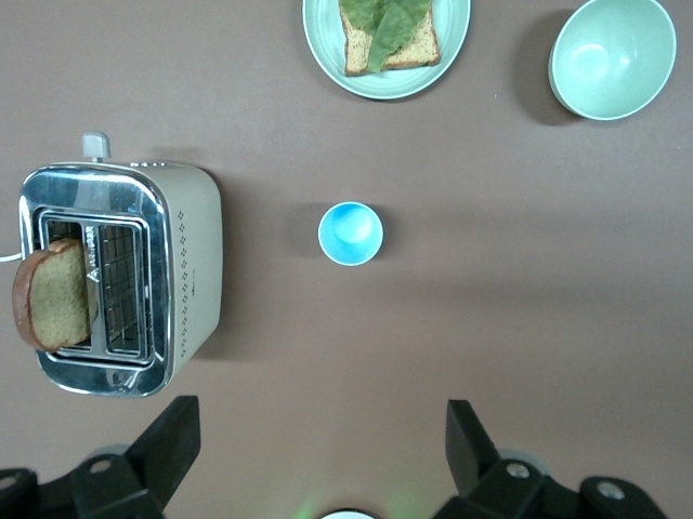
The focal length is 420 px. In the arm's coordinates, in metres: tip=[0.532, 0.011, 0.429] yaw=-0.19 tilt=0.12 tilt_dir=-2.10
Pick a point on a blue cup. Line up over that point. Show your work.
Blue cup: pixel (350, 229)
Going straight down, the gripper lands at: (354, 250)
Gap right in the image ~ -0.005 m
Gap up in the image ~ 0.027 m
Image right, in the arm's axes = (cos(yaw), sin(yaw)) = (cos(-0.19), sin(-0.19)) = (0.982, -0.189)
Image up, in the arm's axes = (-sin(yaw), cos(yaw)) = (0.189, 0.982)
Move = gap right * image right + gap up * image up = -0.005 * (0.982, -0.189) + 0.027 * (0.189, 0.982) = (0.000, 0.027) m
Target = tip + move = (0.532, 0.011) + (0.000, 0.027) = (0.532, 0.038) m
Distance to move = sqrt(0.000**2 + 0.027**2) = 0.027 m
Lined up already (within 0.02 m)? 0.027 >= 0.02, so no
